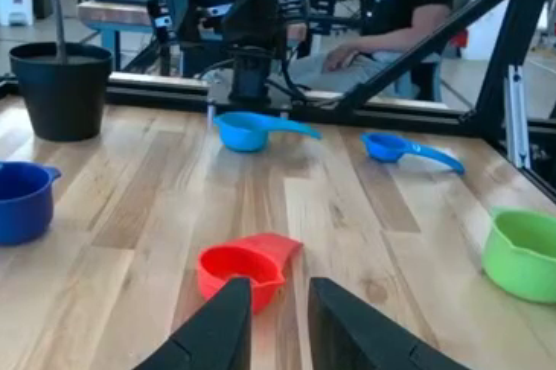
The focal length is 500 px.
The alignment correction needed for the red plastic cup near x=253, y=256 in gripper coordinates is 1 millimeter left and 104 millimeters down.
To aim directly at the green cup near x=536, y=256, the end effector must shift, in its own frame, down.
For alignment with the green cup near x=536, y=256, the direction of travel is right.
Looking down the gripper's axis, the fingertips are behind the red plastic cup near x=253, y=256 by 250 millimeters.
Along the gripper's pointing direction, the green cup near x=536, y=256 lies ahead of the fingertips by 247 millimeters.
